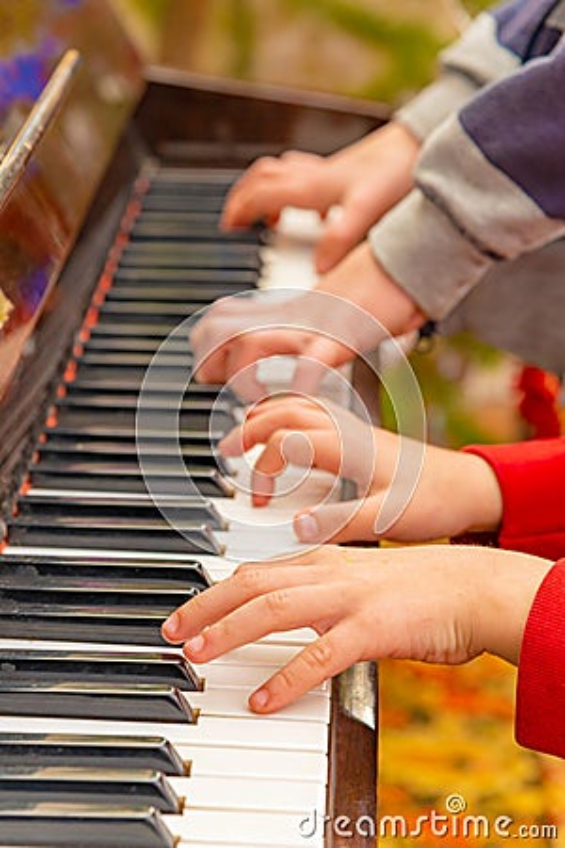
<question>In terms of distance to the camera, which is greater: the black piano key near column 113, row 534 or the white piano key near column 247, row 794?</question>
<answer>black piano key</answer>
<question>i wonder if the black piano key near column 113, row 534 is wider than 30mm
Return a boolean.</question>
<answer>False</answer>
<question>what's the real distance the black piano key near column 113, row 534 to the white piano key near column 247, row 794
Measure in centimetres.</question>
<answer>16.9</answer>
